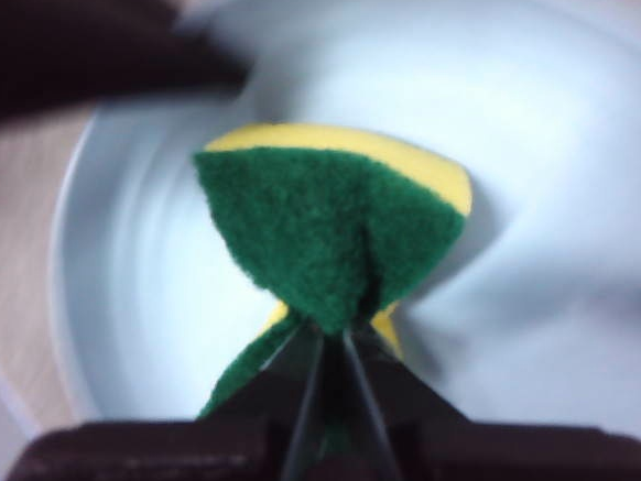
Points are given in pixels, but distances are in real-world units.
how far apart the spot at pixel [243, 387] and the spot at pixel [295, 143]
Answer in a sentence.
The distance from the spot at pixel [243, 387] to the spot at pixel [295, 143] is 11.3 centimeters.
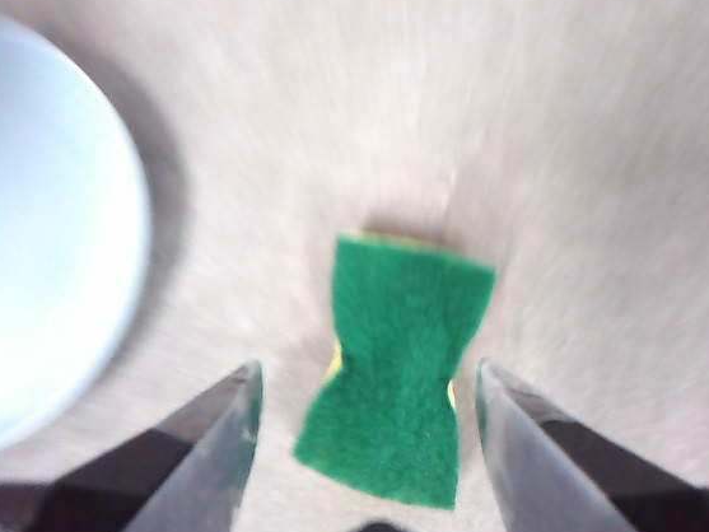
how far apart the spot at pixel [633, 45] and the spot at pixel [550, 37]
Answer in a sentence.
The distance from the spot at pixel [633, 45] to the spot at pixel [550, 37] is 3.8 centimeters.
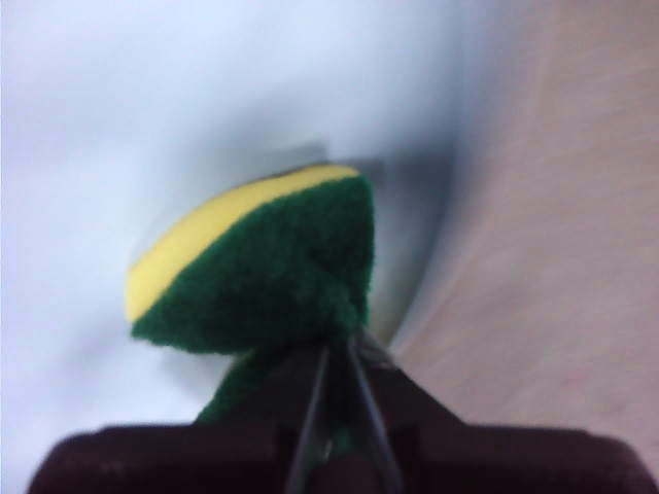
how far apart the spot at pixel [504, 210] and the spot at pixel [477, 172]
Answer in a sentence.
The distance from the spot at pixel [504, 210] to the spot at pixel [477, 172] is 2.9 centimeters.
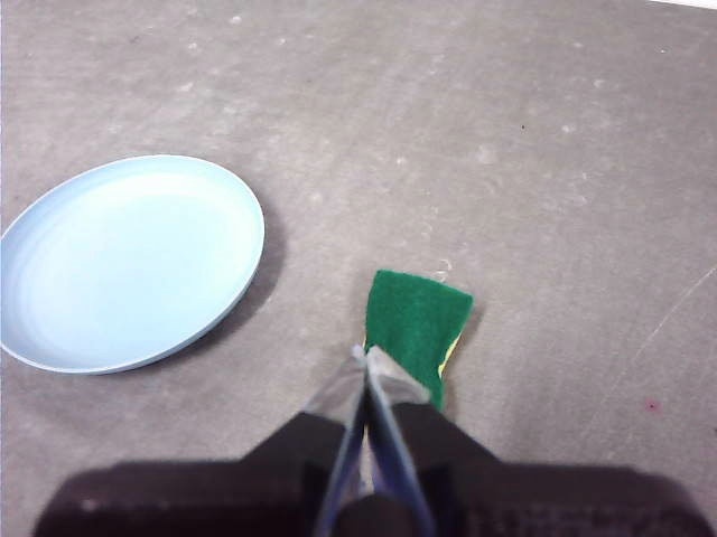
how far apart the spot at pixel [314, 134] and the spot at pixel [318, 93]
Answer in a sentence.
The distance from the spot at pixel [314, 134] to the spot at pixel [318, 93] is 6.8 centimeters.
